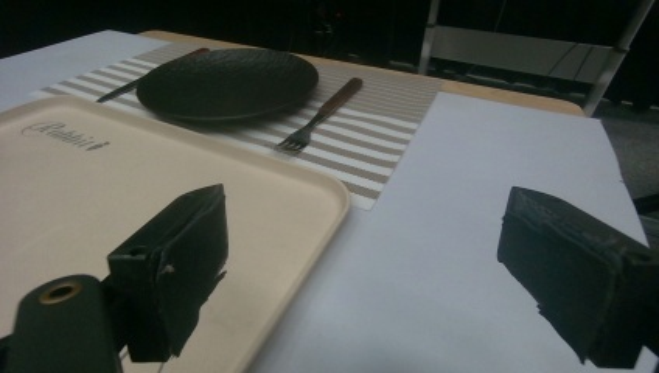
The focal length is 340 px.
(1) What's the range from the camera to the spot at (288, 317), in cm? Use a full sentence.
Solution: The spot at (288, 317) appears at a camera distance of 19.2 centimeters.
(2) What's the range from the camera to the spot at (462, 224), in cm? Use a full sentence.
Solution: The spot at (462, 224) appears at a camera distance of 25.1 centimeters.
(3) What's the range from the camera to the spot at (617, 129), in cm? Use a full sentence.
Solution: The spot at (617, 129) appears at a camera distance of 164.5 centimeters.
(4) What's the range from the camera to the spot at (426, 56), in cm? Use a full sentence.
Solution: The spot at (426, 56) appears at a camera distance of 165.3 centimeters.
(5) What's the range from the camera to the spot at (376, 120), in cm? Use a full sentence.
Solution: The spot at (376, 120) appears at a camera distance of 36.9 centimeters.
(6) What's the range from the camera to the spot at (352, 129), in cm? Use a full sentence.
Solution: The spot at (352, 129) appears at a camera distance of 35.4 centimeters.
